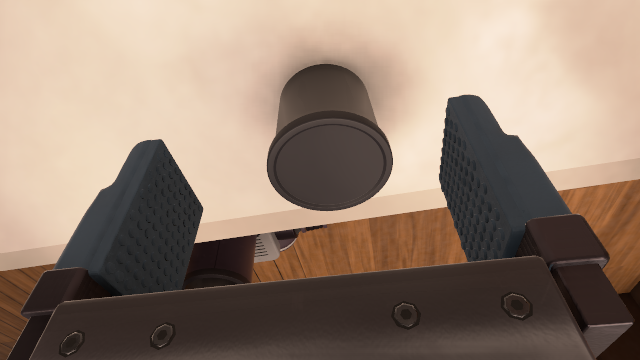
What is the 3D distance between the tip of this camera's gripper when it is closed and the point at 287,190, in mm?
155

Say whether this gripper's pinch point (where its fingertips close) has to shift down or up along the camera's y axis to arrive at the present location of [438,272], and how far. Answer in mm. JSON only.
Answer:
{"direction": "down", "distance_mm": 24}

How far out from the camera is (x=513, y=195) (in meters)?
0.082

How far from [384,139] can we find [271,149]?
79 millimetres

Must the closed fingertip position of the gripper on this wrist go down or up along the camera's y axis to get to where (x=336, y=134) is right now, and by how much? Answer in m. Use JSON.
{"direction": "up", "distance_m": 0.024}

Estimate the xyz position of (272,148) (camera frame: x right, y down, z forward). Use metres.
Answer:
(-0.033, -0.022, 0.252)

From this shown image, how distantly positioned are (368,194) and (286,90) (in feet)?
0.364

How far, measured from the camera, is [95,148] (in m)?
0.357

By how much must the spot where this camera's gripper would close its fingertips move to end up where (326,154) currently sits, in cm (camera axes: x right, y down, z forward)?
(0.9, -1.1, 12.9)

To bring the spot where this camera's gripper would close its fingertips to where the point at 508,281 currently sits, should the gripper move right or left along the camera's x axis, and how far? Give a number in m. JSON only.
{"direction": "right", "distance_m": 0.036}

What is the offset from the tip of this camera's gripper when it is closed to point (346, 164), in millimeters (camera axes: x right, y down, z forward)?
(24, -4, 136)

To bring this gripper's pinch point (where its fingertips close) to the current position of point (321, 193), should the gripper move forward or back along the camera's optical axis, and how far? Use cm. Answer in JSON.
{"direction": "forward", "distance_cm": 15.7}

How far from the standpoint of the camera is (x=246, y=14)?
274mm

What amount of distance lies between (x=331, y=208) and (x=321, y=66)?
119 millimetres

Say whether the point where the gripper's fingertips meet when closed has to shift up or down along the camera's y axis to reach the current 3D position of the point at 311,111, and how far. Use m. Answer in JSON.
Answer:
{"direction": "up", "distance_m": 0.041}

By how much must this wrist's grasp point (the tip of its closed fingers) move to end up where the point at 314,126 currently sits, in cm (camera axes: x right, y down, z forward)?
(0.0, -2.8, 10.9)

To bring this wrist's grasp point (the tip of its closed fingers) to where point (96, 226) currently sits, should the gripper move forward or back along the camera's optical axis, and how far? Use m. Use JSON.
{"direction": "back", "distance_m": 0.035}

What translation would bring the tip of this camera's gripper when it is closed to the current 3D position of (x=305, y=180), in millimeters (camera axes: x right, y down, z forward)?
(-7, 8, 146)

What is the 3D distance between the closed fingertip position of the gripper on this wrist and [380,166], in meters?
0.148

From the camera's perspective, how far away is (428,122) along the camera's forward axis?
0.352 meters
